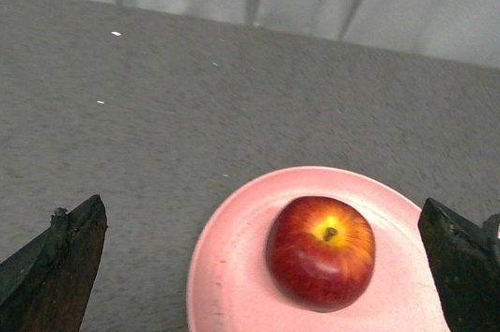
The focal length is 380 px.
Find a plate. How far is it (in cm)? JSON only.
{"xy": [242, 322], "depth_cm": 27.6}
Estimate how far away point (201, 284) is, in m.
0.278
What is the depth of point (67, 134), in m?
0.384
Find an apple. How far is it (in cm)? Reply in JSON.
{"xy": [320, 253], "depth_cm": 24.5}
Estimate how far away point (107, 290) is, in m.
0.288
